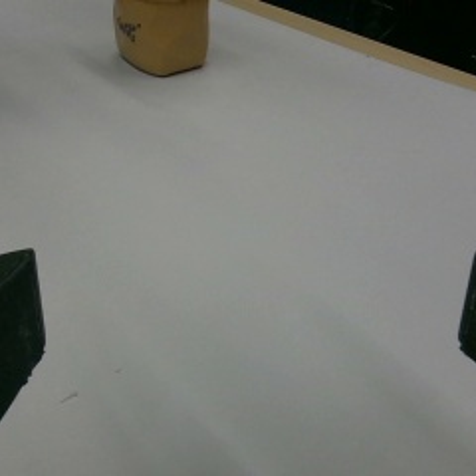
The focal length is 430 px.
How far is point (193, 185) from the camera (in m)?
0.251
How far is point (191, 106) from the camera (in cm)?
32.0
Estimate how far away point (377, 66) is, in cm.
38.8
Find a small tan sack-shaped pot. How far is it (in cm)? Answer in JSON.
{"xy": [159, 24], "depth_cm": 32.6}
